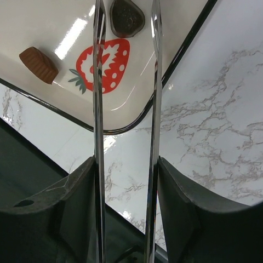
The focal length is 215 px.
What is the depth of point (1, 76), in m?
0.212
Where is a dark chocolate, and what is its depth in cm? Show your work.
Location: (126, 16)
Endpoints: (110, 19), (144, 19)
Size in the image = 144 − 110 = 34 px
True size ≈ 3.0 cm
Distance = focal length × true size ÷ size in the image = 215 × 3.0 ÷ 34 = 19.0 cm
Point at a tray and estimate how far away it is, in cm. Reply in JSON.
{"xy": [119, 104], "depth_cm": 22.2}
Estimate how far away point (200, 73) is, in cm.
20.8
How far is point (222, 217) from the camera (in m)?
0.045
